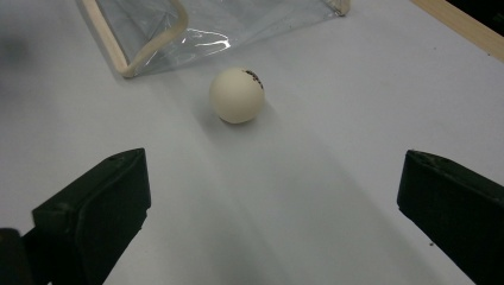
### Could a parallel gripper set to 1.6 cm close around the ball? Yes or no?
No

